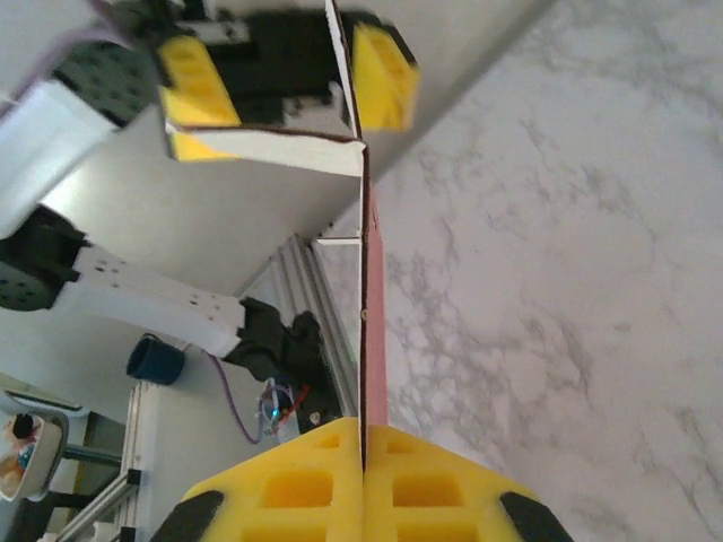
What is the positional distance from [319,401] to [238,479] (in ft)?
1.847

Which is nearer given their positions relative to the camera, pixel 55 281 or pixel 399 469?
pixel 399 469

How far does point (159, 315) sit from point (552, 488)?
431mm

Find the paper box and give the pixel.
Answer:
(373, 326)

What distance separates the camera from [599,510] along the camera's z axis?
0.350 meters

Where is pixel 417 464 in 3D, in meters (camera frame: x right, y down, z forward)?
(0.009, 0.031, 0.072)

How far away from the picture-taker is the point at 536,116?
23.31 inches

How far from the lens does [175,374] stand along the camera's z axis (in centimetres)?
92.3

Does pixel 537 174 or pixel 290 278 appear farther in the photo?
pixel 290 278

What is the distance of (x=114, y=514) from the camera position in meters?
0.857

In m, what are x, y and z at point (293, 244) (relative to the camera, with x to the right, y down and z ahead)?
(-0.133, -0.059, 0.868)

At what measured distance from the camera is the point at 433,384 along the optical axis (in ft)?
1.666

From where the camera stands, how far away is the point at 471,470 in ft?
0.231

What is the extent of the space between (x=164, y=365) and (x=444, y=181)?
26.06 inches

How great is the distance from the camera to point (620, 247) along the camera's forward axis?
0.435 meters

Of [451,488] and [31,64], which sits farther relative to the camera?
[31,64]

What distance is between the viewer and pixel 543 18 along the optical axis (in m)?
0.675

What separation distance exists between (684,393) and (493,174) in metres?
0.347
